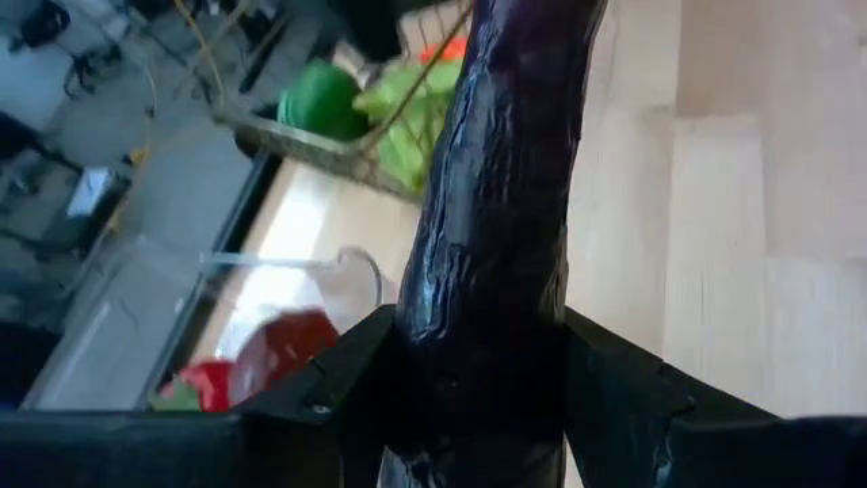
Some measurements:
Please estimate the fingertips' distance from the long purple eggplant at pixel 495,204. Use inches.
1.6 in in a straight line.
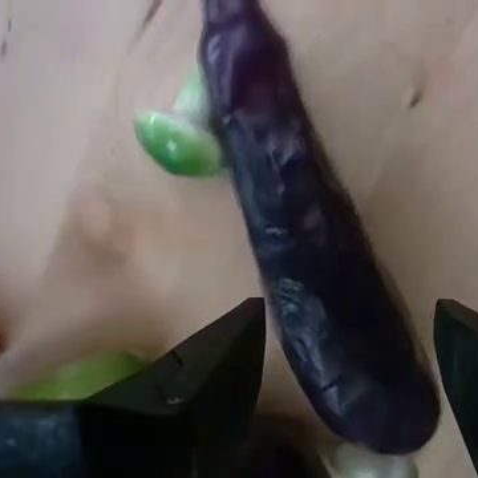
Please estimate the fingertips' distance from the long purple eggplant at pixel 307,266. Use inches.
0.8 in in a straight line.
